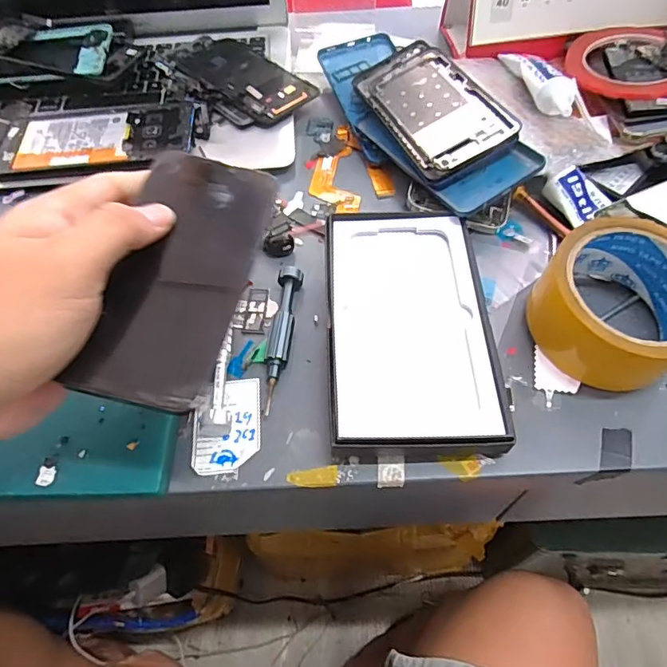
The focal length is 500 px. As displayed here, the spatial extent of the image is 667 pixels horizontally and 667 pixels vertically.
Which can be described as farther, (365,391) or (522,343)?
(522,343)

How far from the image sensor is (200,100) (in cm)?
45.2

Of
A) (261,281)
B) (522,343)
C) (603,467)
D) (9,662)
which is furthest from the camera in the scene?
(9,662)

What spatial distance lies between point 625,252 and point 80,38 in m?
0.522

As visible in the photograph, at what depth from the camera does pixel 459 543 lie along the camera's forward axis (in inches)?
25.76

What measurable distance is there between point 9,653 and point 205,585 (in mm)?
238

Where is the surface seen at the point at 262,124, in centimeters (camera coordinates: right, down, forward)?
(-6.3, -18.5, 44.0)

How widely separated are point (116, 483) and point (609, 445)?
0.279 metres

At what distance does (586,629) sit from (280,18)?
2.171ft

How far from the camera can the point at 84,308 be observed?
210 mm

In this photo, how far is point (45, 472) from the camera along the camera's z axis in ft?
0.903

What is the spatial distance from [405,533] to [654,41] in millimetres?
608

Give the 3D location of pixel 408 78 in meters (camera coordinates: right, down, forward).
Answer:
(0.065, -0.220, 0.430)

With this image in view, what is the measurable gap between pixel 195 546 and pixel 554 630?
508 millimetres

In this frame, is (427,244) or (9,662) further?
(9,662)

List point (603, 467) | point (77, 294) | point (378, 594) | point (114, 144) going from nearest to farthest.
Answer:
point (77, 294) → point (603, 467) → point (114, 144) → point (378, 594)

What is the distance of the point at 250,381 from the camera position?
0.321m

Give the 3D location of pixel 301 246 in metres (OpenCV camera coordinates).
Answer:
(-0.024, -0.066, 0.381)

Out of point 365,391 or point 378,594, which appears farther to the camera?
point 378,594

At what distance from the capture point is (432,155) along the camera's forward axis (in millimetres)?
377

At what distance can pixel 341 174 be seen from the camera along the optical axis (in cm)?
42.3

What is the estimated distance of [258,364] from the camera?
327 mm

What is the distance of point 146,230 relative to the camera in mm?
237
